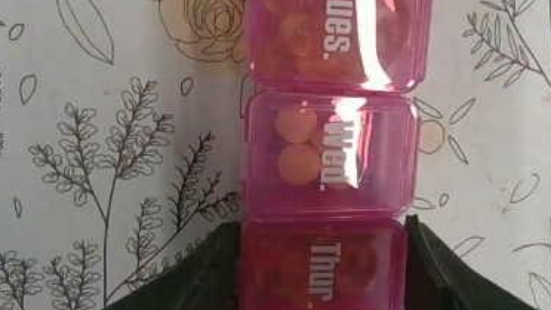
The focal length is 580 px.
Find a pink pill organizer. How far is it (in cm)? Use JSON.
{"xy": [334, 24], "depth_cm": 12.3}
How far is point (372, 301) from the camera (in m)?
0.13
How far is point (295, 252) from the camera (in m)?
0.13
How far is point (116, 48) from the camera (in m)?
0.14
